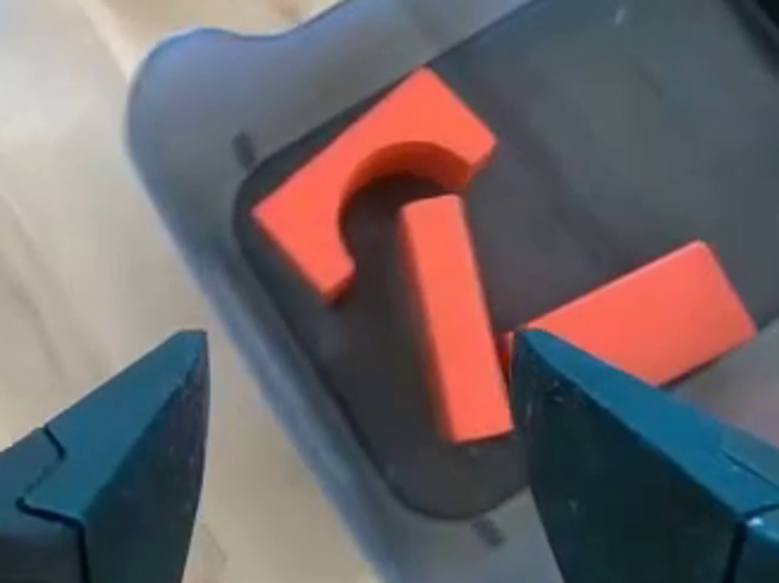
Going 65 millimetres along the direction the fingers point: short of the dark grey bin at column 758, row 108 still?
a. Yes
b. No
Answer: a
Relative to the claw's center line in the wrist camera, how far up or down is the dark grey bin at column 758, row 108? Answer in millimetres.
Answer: up 7 millimetres
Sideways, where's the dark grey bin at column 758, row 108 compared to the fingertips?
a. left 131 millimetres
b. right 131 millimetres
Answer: b
